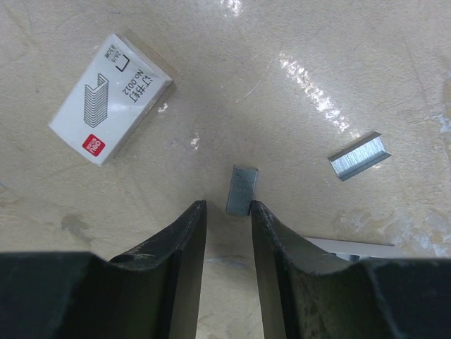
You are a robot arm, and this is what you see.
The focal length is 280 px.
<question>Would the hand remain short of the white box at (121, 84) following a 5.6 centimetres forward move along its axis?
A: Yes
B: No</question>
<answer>B</answer>
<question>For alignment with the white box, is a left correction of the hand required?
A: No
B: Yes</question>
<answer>B</answer>
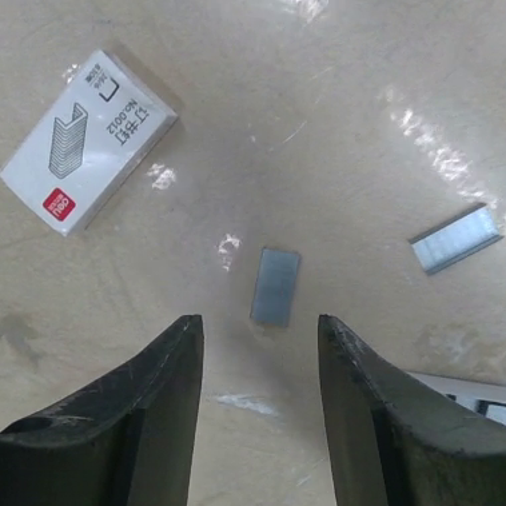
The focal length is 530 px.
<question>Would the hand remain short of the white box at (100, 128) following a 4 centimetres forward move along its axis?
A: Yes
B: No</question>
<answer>A</answer>
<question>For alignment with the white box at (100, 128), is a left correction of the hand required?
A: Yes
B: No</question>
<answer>A</answer>
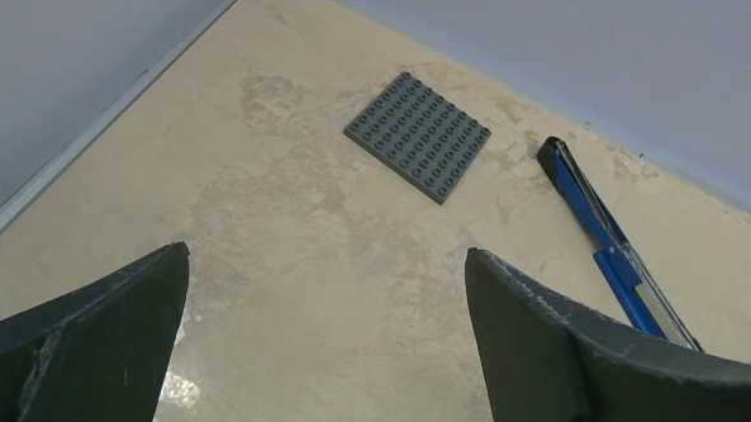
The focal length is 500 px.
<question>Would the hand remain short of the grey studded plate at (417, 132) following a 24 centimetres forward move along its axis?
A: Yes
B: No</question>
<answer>A</answer>
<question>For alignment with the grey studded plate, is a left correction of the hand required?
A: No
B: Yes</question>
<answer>A</answer>
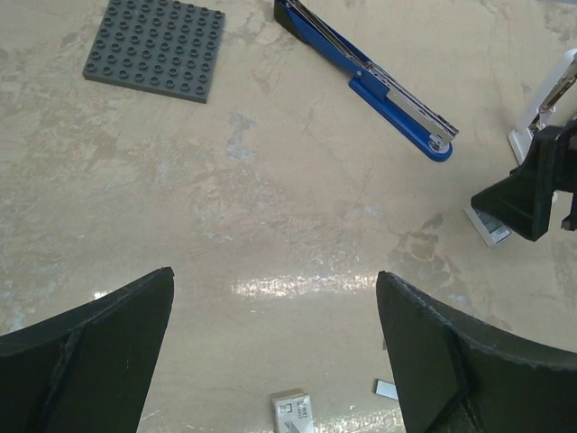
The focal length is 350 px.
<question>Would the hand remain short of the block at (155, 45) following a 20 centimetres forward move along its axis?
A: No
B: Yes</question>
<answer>B</answer>
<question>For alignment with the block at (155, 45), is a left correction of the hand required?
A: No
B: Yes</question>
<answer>B</answer>
